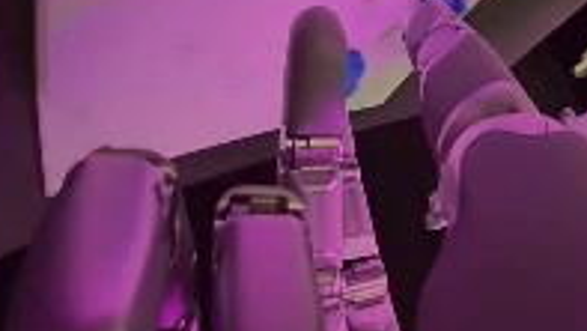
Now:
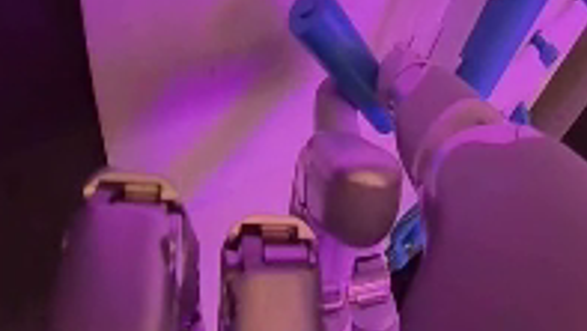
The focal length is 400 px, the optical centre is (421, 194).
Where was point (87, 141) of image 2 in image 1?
out of view
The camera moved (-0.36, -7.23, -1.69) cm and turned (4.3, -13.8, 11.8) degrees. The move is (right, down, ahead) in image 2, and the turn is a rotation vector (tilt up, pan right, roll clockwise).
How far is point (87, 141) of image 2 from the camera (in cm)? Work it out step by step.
In image 1: out of view, so can't triangulate
Estimated depth ~ 9.6 cm
